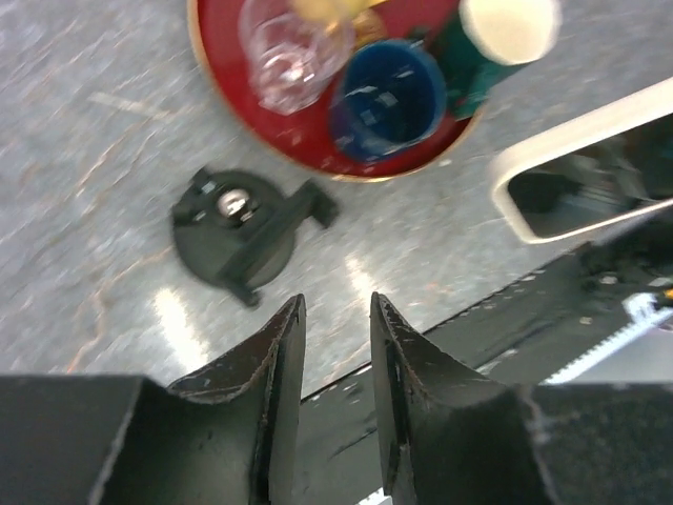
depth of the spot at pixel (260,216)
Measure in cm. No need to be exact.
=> Roughly 38 cm from the viewpoint.
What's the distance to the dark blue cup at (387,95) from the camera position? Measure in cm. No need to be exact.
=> Somewhere near 40 cm.
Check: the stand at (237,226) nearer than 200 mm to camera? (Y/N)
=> N
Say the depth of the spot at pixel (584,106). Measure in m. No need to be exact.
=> I'd estimate 0.48 m.
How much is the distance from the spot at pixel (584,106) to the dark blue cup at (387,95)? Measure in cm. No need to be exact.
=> 26 cm
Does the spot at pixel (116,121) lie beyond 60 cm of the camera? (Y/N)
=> N
